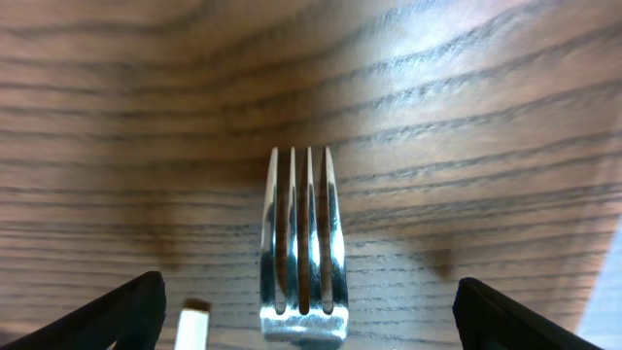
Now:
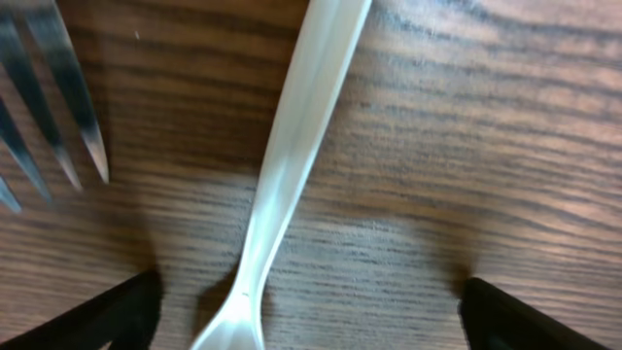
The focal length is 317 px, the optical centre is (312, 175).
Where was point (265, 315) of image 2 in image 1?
out of view
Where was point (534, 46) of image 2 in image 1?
out of view
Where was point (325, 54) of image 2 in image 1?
out of view
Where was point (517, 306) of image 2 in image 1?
on the gripper
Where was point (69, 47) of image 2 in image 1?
out of view
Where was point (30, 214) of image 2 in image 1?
out of view
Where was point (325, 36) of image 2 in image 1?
out of view
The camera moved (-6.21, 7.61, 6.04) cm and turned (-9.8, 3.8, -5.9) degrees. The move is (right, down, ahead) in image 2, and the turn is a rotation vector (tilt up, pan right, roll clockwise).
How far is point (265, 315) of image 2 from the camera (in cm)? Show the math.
Same point in image 1: out of view, so can't triangulate
Depth by eye ≈ 10.2 cm
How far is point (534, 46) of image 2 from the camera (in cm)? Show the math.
Same point in image 1: out of view, so can't triangulate
Depth by eye ≈ 6.5 cm
